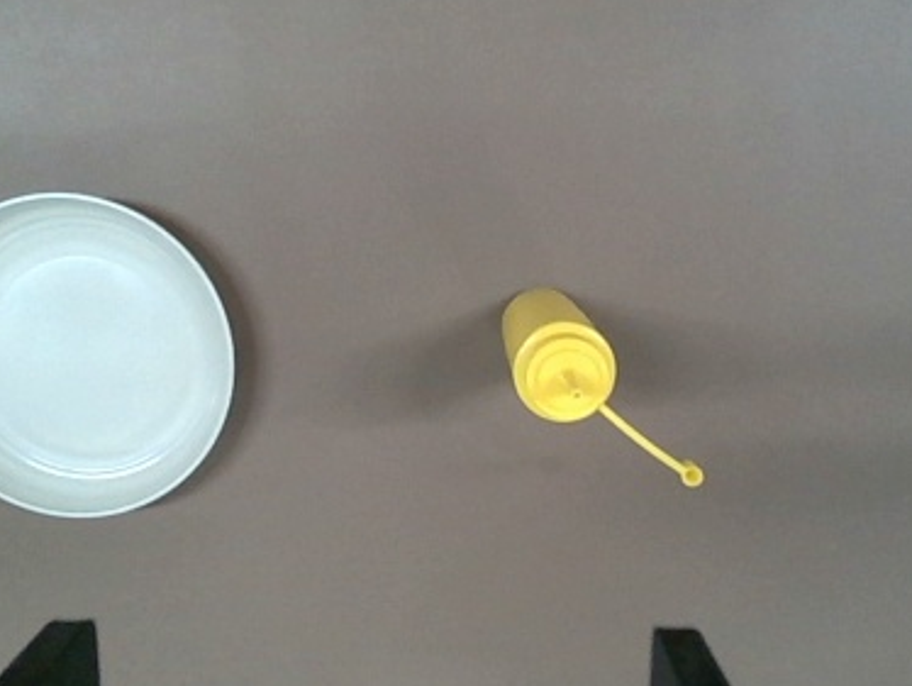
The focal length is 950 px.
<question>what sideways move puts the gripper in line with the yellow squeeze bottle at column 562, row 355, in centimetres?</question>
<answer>right by 6.7 centimetres</answer>
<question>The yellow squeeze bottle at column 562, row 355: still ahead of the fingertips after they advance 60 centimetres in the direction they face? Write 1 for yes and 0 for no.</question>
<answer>0</answer>
